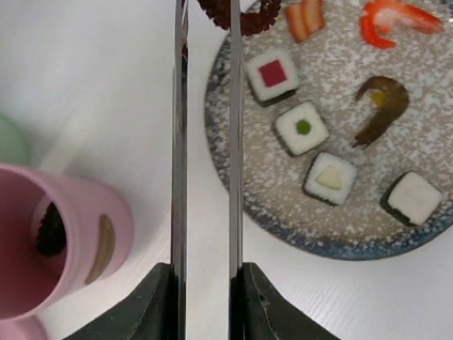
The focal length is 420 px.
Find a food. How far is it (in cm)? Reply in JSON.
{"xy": [385, 12], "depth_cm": 38.5}
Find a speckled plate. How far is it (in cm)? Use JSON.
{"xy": [449, 137], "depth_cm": 39.0}
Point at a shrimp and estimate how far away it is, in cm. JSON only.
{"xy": [396, 99], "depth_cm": 39.0}
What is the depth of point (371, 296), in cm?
40.3
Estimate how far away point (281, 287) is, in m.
0.408
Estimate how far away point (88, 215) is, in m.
0.300
